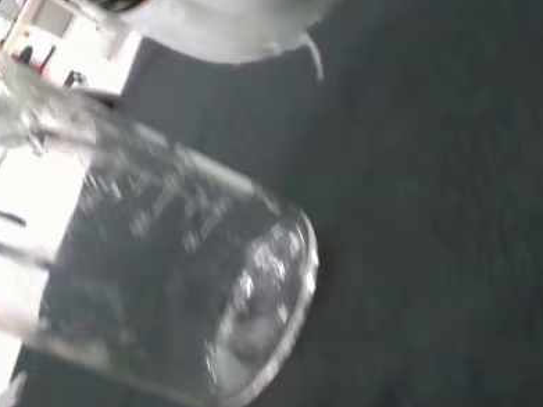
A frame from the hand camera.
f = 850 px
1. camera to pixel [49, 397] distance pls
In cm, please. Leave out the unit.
43
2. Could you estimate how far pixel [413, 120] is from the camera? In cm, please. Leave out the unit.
22
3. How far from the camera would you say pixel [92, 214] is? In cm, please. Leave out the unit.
21
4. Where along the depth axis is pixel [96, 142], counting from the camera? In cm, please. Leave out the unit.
21
